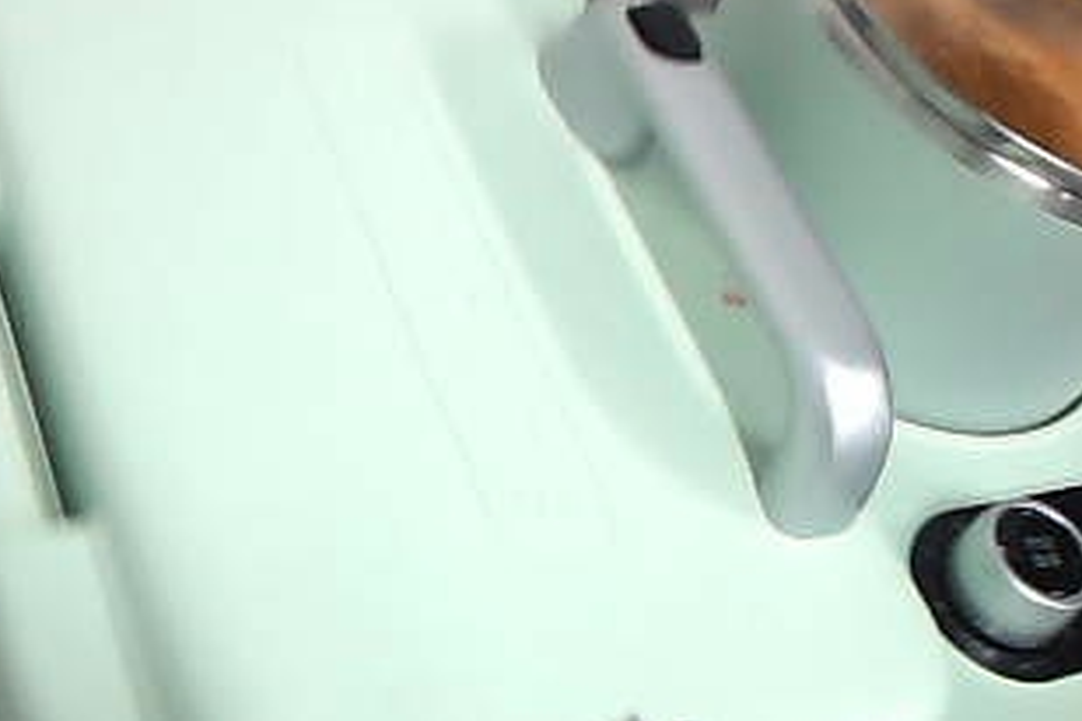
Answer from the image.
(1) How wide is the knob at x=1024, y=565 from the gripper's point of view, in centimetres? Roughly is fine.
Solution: The real width of the knob at x=1024, y=565 is roughly 3 centimetres.
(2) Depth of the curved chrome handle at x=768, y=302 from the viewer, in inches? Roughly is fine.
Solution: Relative to the camera, the curved chrome handle at x=768, y=302 sits at a depth of 13 inches.
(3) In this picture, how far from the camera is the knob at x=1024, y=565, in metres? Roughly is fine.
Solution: In camera coordinates, the knob at x=1024, y=565 has a depth of 0.39 metres.
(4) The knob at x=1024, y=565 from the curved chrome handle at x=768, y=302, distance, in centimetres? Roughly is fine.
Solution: The vector from the knob at x=1024, y=565 to the curved chrome handle at x=768, y=302 has a length of 10 centimetres.
